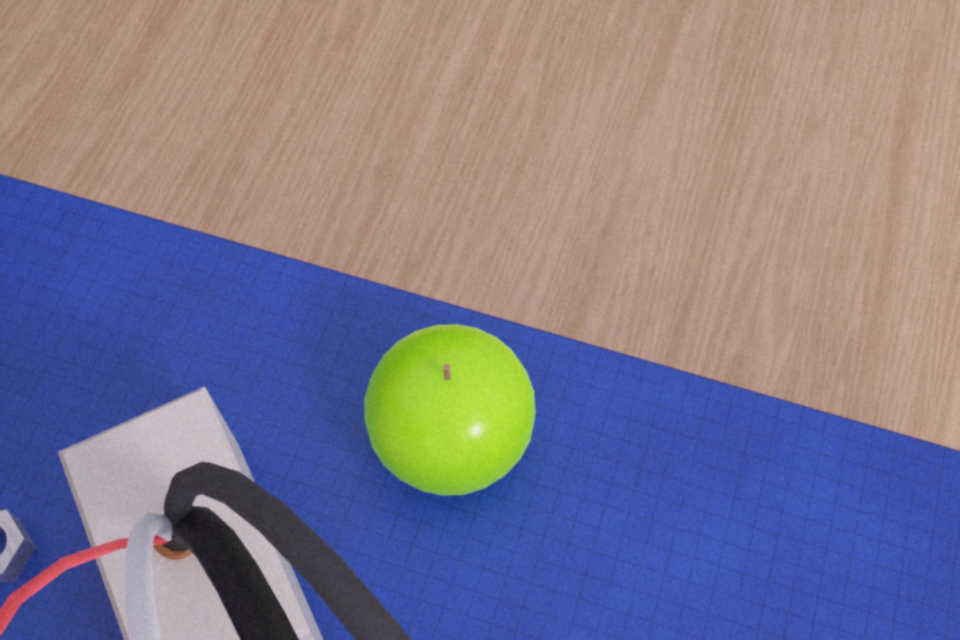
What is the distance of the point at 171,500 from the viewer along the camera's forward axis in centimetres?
32.0

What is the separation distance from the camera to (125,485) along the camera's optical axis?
0.382m

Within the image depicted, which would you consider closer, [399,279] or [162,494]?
[162,494]

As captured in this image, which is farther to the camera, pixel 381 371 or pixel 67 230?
pixel 67 230

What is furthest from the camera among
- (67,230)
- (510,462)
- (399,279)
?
(399,279)

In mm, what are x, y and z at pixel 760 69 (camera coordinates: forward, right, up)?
(1462, 381, 340)

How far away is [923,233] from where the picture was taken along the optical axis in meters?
1.344

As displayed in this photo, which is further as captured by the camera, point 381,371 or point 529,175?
point 529,175

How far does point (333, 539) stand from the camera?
0.440 m

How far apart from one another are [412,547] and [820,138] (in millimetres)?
1130

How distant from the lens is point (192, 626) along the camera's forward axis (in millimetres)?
360

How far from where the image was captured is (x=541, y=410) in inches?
18.32

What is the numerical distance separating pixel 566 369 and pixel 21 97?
1213 mm

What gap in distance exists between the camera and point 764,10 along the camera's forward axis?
1509 mm

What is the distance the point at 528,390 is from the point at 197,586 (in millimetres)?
142

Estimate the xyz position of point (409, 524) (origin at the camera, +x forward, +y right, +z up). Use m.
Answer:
(0.443, -0.029, -0.084)

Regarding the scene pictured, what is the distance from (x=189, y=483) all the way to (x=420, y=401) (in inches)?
5.11

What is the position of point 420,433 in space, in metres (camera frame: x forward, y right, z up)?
(0.400, -0.022, -0.042)

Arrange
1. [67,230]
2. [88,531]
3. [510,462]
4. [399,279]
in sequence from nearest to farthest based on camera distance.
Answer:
[88,531], [510,462], [67,230], [399,279]

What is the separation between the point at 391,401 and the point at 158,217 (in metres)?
1.034

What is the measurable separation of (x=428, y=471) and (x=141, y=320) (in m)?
0.165

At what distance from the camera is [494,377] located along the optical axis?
1.338 ft

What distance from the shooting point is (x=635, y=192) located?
137.3cm
